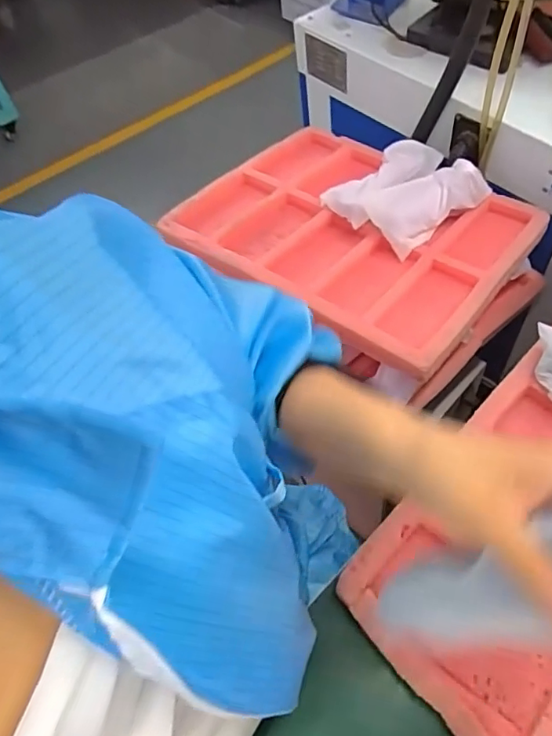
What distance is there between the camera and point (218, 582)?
255 millimetres

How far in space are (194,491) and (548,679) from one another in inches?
11.86

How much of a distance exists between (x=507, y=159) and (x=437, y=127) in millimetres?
120

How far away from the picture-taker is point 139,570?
224mm

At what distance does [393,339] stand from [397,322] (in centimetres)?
2.8

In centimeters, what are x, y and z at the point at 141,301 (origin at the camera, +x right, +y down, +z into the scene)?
(-5.3, -2.8, 23.3)

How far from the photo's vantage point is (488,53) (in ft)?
2.41

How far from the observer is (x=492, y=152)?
72.0cm

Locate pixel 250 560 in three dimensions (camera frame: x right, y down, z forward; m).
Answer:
(-0.010, 0.098, 0.271)

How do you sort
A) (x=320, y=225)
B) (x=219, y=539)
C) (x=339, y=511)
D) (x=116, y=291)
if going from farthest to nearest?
1. (x=320, y=225)
2. (x=339, y=511)
3. (x=219, y=539)
4. (x=116, y=291)

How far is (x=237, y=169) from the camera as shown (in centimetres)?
79.6

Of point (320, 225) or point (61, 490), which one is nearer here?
point (61, 490)

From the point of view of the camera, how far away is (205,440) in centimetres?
23.6

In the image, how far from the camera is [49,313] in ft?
0.69

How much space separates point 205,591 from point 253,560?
33 mm

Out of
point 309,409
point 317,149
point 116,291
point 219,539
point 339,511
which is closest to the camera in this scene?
point 116,291

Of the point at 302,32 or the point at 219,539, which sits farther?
the point at 302,32

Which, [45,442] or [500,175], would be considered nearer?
[45,442]

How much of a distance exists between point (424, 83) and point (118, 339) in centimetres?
75.0

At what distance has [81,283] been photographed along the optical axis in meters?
0.22

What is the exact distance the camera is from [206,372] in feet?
0.79

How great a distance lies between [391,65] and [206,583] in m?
0.83

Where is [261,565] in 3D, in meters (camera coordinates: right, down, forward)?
(-0.004, 0.104, 0.279)
